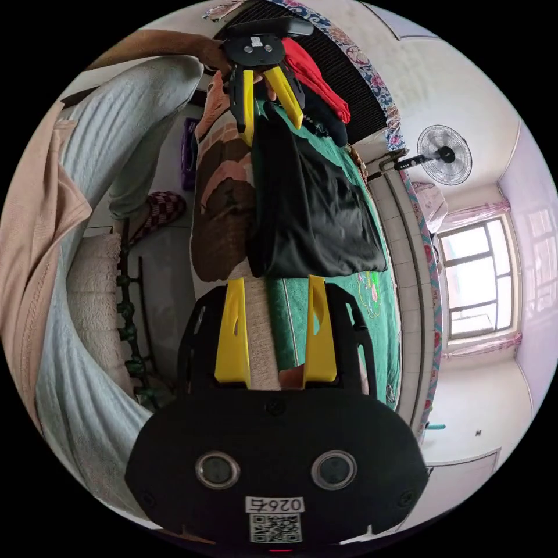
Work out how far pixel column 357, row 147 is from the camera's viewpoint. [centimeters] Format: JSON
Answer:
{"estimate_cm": 110.5}
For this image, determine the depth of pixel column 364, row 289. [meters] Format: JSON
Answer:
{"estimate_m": 0.453}
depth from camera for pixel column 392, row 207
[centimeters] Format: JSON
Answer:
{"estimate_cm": 131.4}
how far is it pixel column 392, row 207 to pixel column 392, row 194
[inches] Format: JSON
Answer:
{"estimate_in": 5.5}
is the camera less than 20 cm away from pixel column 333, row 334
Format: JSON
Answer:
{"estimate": true}
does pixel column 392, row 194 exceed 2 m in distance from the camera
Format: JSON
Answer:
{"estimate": false}
